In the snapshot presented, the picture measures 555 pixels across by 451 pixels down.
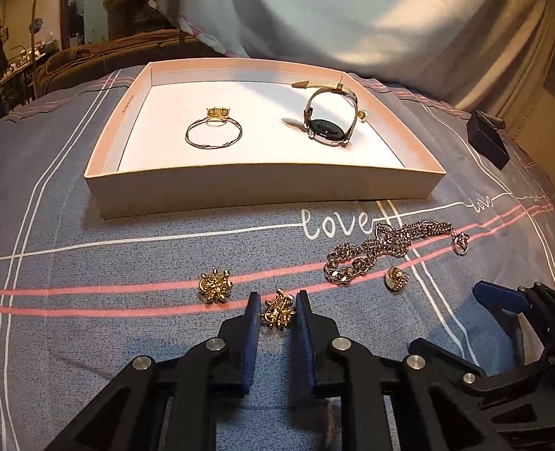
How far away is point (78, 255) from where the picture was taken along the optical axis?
0.12 meters

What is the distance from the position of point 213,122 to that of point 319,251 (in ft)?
0.54

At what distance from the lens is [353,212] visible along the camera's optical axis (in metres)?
0.18

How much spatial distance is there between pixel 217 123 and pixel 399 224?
191mm

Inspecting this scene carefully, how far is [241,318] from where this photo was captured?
9.5 centimetres

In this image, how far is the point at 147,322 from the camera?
0.339 ft

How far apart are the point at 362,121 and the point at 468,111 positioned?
648mm

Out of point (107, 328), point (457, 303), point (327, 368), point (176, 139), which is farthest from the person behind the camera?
point (176, 139)

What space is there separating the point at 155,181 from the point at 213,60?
0.24m

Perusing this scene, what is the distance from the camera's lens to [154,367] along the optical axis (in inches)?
2.46

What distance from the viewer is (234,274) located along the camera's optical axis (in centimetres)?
13.1

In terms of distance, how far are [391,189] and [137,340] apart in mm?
211

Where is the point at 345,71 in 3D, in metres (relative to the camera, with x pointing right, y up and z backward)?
(0.142, 0.326, -0.426)

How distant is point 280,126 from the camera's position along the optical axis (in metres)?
0.23

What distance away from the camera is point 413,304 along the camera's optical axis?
0.14 metres

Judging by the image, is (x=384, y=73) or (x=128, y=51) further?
(x=128, y=51)

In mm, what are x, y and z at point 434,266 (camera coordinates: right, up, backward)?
(126, -31, -166)

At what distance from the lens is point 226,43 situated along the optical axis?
1.356ft

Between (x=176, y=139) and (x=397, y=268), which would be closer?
(x=397, y=268)

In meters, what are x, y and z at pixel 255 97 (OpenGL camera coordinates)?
(-0.027, 0.158, -0.272)

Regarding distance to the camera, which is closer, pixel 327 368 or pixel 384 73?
pixel 327 368

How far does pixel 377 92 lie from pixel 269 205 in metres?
0.37

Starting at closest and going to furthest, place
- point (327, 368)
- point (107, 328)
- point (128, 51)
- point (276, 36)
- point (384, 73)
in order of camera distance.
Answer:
point (327, 368) → point (107, 328) → point (276, 36) → point (384, 73) → point (128, 51)
